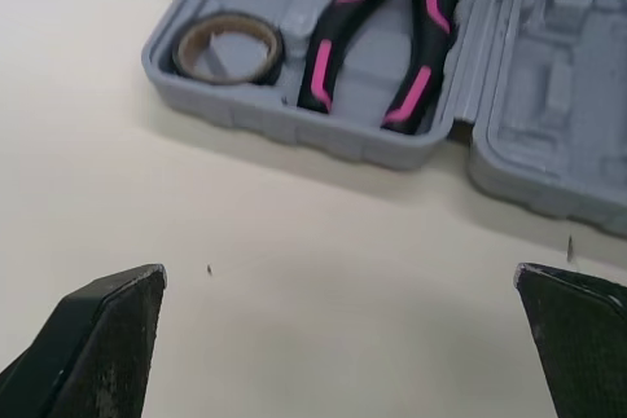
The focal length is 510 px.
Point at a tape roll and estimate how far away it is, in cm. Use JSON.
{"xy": [191, 43], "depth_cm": 20.7}
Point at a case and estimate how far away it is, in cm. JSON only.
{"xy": [557, 71], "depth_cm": 20.2}
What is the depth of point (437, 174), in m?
0.192
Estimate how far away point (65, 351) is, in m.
0.063
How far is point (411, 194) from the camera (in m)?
0.188
